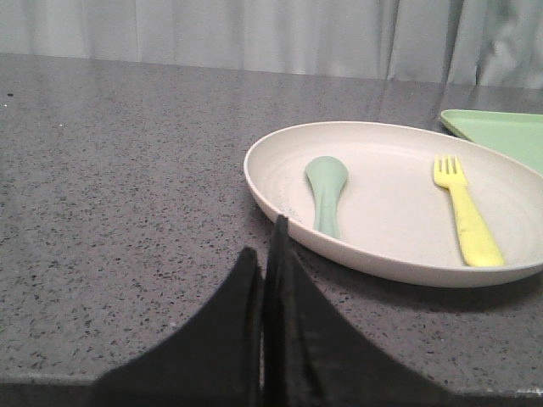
Determine whether the surface at column 512, row 115 is positioned farther from the camera than the grey-green spoon. Return JSON. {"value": true}
Locate the pale-yellow fork with one point. Return JSON. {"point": [466, 216]}
